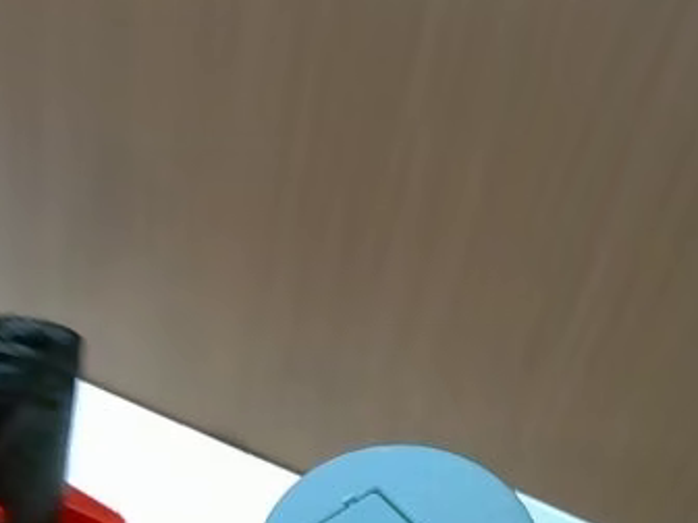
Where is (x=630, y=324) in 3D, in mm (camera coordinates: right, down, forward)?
(147, 33, 421)

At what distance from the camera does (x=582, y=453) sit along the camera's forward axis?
0.456 m

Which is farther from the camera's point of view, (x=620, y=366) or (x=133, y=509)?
(x=133, y=509)

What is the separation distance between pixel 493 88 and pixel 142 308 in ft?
0.894

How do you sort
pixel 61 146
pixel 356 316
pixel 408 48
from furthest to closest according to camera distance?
pixel 61 146, pixel 356 316, pixel 408 48

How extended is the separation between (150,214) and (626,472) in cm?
32.3

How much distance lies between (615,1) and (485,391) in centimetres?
21.6

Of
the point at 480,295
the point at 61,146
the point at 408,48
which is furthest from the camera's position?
the point at 61,146

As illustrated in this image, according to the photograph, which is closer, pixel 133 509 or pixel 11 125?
pixel 133 509

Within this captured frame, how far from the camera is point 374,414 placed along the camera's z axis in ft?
1.648

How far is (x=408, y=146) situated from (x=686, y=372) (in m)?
0.188

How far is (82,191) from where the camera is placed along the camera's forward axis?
0.531 metres

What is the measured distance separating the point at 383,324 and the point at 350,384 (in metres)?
0.050

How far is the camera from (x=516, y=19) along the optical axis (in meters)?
0.395

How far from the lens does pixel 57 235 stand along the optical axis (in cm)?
55.1

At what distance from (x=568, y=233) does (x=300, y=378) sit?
7.65 inches

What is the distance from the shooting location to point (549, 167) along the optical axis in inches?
16.17

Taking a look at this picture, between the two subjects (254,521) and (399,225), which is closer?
(399,225)

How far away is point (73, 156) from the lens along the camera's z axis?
1.716 feet

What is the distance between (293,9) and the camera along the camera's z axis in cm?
43.6

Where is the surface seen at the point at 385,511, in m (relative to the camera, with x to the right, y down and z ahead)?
(0.006, 0.043, 0.135)

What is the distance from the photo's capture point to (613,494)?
45.7cm

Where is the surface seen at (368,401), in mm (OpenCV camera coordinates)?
(12, 87, 501)
